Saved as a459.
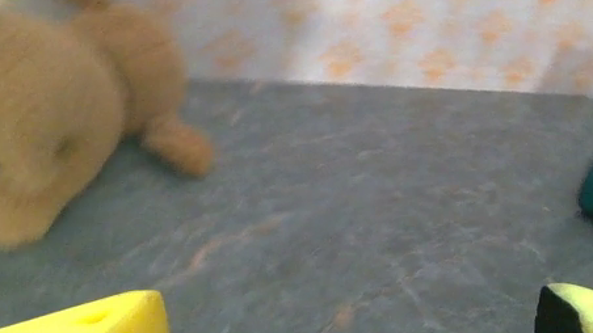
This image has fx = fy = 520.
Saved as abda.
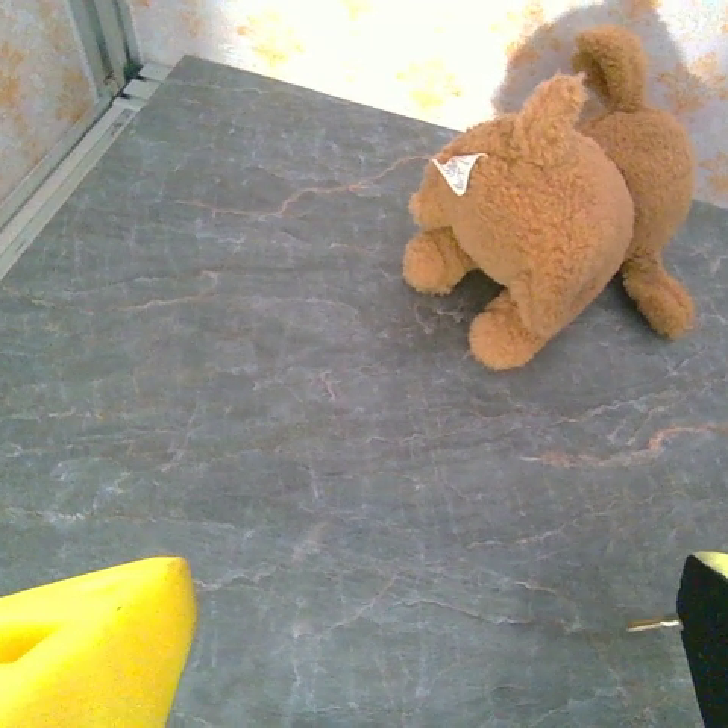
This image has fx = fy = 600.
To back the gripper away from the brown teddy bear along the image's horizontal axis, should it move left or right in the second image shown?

Left

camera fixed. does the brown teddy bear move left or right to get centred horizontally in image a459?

Right

